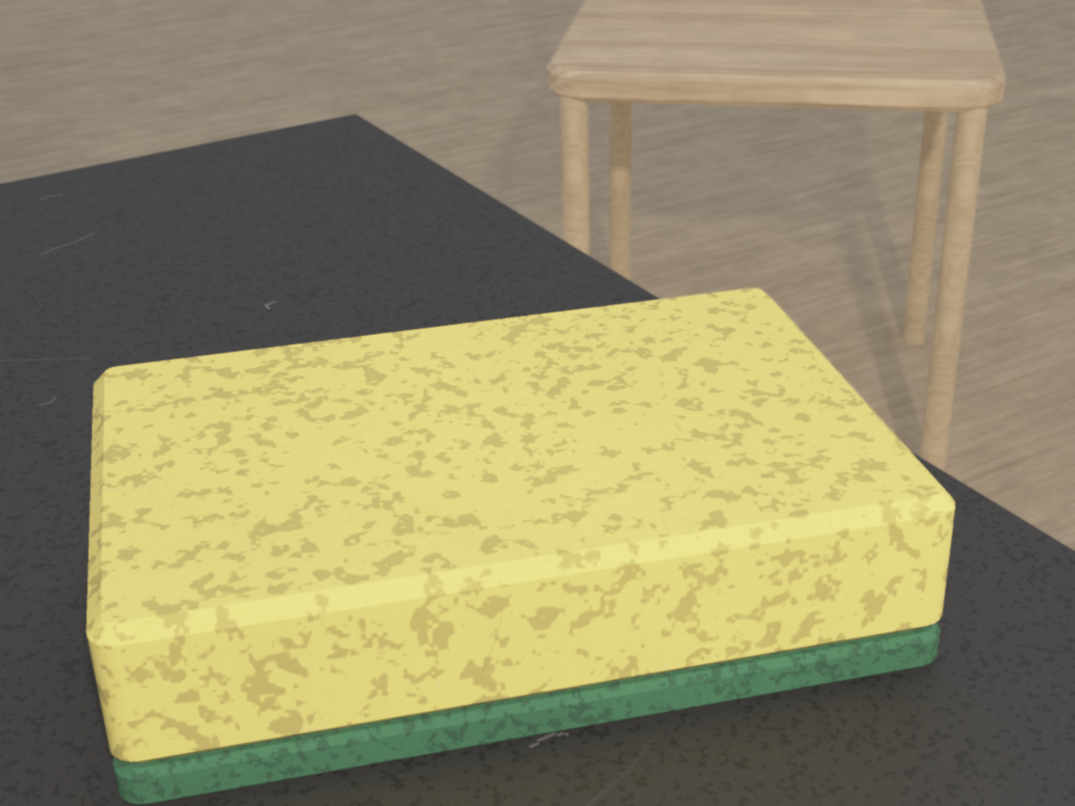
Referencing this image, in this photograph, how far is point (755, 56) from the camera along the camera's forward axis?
1523mm

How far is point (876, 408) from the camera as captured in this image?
1839 mm

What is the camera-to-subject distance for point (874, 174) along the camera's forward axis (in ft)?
8.32

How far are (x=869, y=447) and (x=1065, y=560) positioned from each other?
0.05 metres

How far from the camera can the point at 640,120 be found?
2.81m

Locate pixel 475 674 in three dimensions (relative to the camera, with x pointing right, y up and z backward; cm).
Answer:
(-0.8, -3.5, -19.9)

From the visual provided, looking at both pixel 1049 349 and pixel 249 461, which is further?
pixel 1049 349

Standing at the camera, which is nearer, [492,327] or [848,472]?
[848,472]

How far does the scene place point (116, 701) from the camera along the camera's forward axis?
0.617 feet

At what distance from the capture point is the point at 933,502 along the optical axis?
0.673 ft

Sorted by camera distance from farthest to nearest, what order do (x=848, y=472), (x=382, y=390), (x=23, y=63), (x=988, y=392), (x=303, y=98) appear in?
1. (x=23, y=63)
2. (x=303, y=98)
3. (x=988, y=392)
4. (x=382, y=390)
5. (x=848, y=472)

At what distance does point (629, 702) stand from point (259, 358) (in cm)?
8.3

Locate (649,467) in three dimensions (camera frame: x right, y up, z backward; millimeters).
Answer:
(15, -9, -213)

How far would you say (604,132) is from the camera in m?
2.75

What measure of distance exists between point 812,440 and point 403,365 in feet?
0.21

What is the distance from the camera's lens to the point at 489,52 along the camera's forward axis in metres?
3.23

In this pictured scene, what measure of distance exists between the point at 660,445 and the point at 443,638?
44mm
